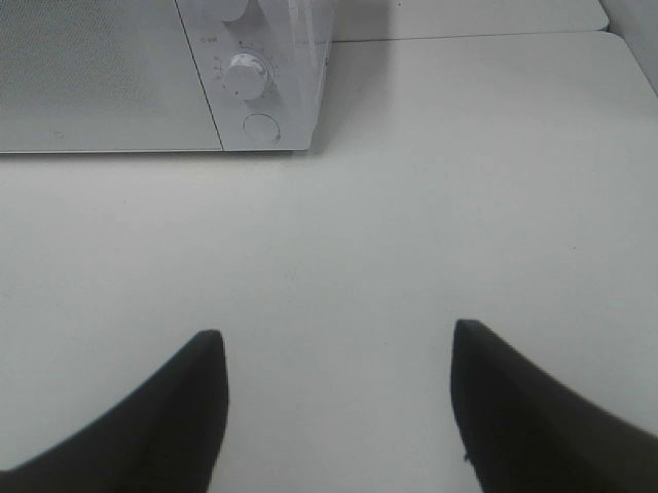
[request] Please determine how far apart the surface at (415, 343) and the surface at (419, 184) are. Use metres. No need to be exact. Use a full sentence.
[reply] The distance of the surface at (415, 343) from the surface at (419, 184) is about 0.17 m.
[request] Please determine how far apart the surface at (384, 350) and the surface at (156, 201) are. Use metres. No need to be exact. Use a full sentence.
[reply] The distance of the surface at (384, 350) from the surface at (156, 201) is about 0.27 m.
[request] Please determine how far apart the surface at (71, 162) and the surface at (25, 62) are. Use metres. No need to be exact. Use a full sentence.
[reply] The distance of the surface at (71, 162) from the surface at (25, 62) is about 0.12 m.
